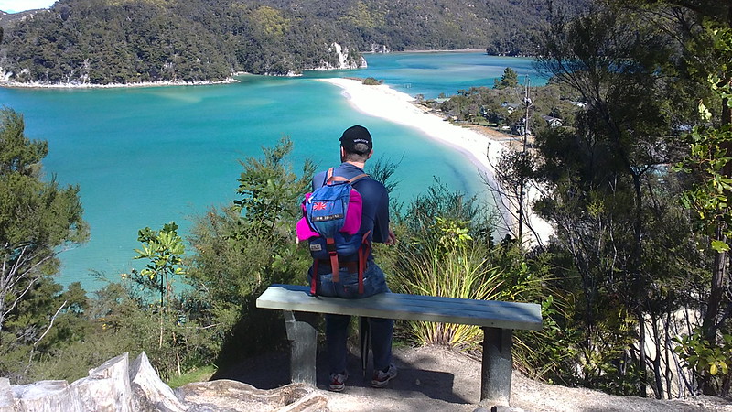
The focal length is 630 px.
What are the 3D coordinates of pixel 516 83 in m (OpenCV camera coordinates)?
(12.95, -10.51, 53.78)

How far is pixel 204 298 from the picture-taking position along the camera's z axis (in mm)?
4324

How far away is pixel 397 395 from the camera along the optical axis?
2896 millimetres

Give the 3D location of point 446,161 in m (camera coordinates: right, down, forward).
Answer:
(3.71, -2.03, 28.62)

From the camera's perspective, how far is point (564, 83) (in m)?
6.70

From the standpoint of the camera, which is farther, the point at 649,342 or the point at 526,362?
the point at 649,342

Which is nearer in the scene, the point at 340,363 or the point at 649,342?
the point at 340,363

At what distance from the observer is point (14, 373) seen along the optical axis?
798cm

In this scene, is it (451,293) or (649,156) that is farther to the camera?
(649,156)

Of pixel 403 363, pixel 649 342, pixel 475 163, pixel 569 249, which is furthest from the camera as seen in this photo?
pixel 475 163

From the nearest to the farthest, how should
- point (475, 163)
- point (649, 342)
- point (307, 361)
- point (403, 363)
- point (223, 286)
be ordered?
point (307, 361), point (403, 363), point (223, 286), point (649, 342), point (475, 163)

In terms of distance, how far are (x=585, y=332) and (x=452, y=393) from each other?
200cm

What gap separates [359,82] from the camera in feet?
233

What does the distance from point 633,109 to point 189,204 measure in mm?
5171

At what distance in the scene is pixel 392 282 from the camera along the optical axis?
4031 mm

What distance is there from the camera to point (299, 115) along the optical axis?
4578 centimetres

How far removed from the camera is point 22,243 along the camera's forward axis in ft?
35.0

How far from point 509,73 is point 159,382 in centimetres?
5759

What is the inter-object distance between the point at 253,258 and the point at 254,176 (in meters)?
0.57

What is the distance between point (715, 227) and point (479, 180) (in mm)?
21037

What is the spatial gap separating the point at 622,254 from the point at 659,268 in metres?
0.48

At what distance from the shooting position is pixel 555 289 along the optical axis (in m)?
4.67

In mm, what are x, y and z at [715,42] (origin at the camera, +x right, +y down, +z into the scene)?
(1725, -805, 3082)
